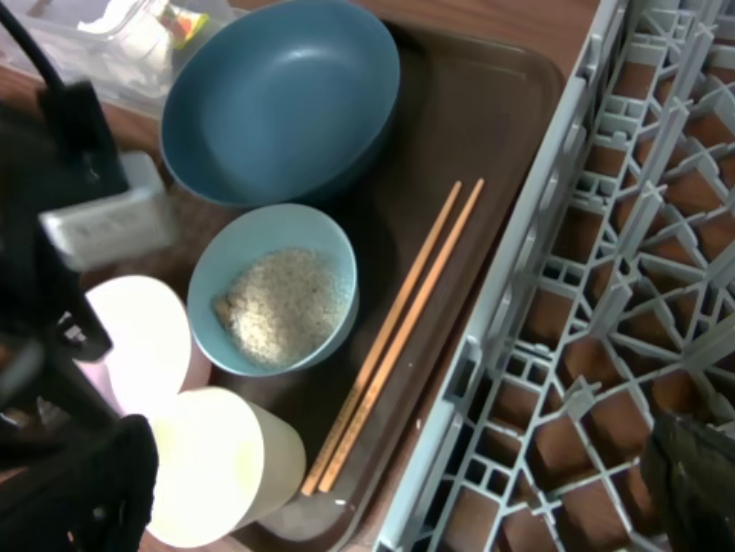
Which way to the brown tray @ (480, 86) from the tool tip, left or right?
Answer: right
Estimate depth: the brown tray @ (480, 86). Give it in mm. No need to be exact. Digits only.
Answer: 404
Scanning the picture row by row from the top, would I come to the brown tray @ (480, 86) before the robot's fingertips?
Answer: yes
